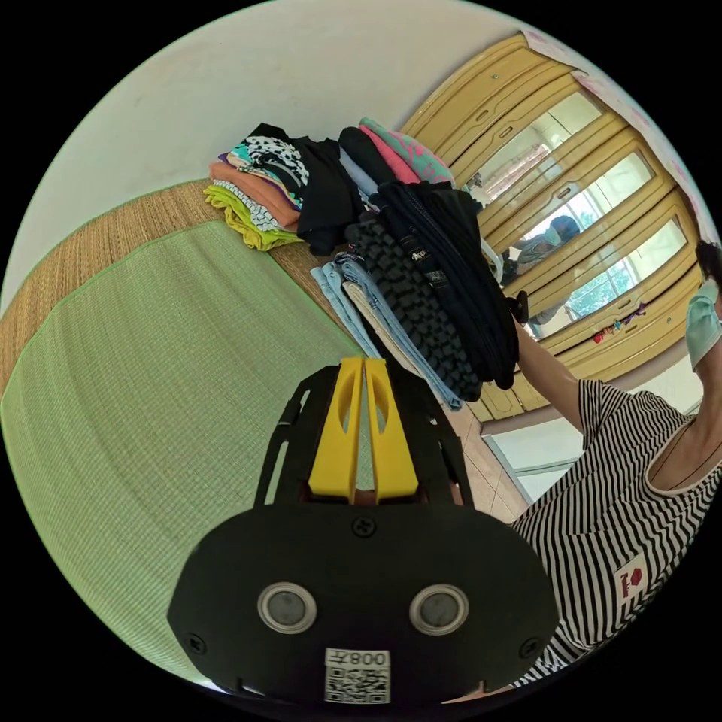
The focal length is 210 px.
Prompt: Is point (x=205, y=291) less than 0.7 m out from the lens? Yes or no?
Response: yes

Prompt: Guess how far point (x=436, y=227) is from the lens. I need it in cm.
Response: 26.2 cm

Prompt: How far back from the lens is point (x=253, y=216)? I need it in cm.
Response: 35.8 cm

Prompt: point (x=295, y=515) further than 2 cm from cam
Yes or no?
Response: yes

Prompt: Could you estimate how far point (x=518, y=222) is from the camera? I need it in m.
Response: 0.745 m

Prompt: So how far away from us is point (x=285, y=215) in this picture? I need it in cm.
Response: 35.3 cm

